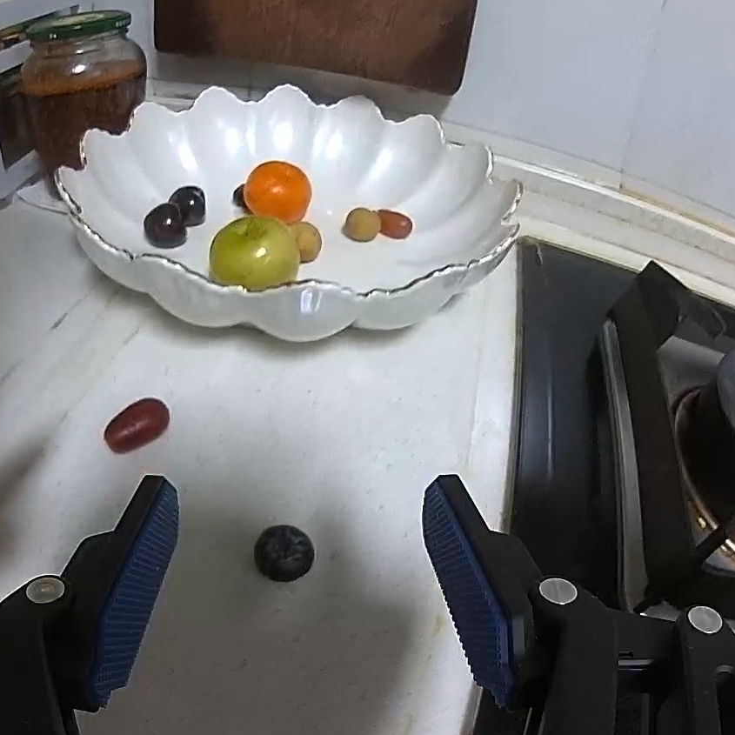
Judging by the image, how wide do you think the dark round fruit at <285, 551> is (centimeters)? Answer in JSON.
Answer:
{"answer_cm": 2.3}
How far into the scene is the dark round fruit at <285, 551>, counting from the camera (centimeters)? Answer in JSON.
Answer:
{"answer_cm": 18.7}
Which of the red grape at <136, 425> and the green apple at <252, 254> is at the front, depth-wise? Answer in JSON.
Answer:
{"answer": "red grape"}
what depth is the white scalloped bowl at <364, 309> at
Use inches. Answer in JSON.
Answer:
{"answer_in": 9.2}
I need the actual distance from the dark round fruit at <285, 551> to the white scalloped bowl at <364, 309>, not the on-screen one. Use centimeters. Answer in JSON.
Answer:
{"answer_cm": 10.8}
